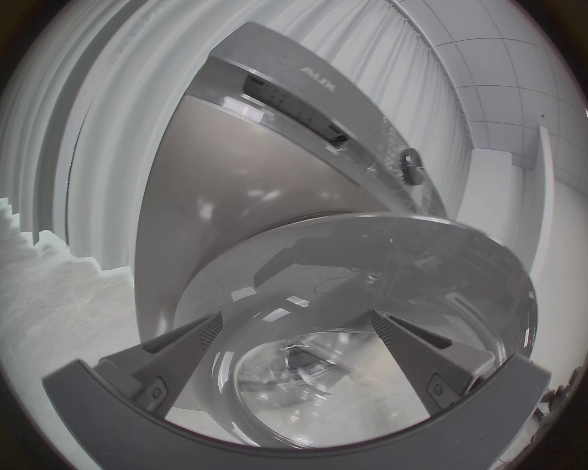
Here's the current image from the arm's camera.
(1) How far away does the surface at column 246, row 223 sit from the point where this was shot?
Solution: 16 cm
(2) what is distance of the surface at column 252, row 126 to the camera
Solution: 13 cm
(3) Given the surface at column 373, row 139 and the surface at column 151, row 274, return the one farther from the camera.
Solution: the surface at column 373, row 139
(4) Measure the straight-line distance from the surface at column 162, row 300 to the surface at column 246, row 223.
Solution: 14 cm
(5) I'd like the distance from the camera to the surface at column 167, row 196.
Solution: 12 cm
